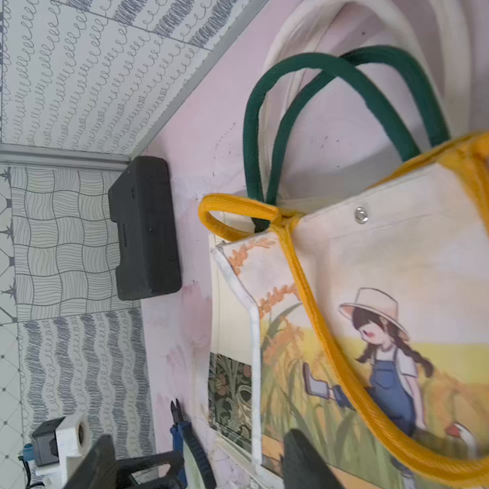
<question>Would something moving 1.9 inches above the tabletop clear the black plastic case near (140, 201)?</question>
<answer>No.</answer>
